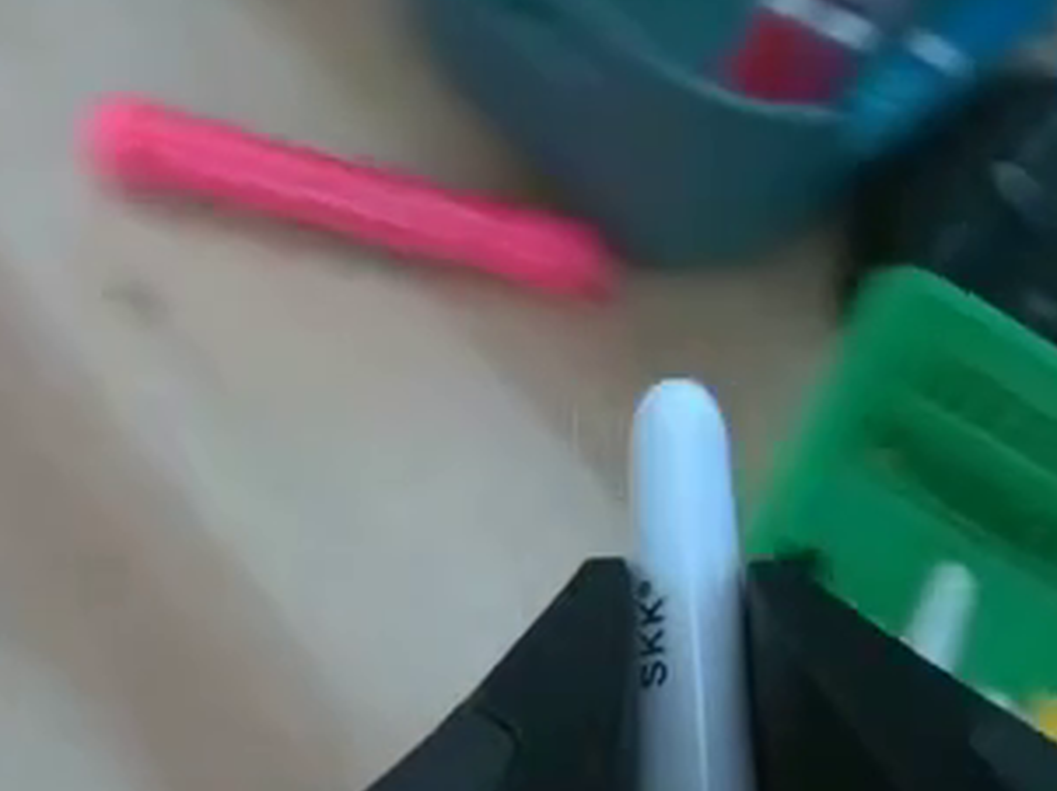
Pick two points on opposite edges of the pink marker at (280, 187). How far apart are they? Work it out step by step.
Physical span ~ 12.2 cm
Edge pixels: (85, 133), (611, 280)
Apparent span = sqrt((611 - 85)**2 + (280 - 133)**2) = 546 px
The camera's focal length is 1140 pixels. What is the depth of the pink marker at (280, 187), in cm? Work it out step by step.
Distance from the camera = focal length * physical span / apparent span = 1140 * 12.2 / 546 = 25.5 cm
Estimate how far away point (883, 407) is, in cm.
24.1
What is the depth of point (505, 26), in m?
0.24
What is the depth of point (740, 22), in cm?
31.0
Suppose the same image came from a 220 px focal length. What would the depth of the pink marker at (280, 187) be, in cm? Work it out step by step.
Distance from the camera = focal length * physical span / apparent span = 220 * 12.2 / 546 = 4.9 cm
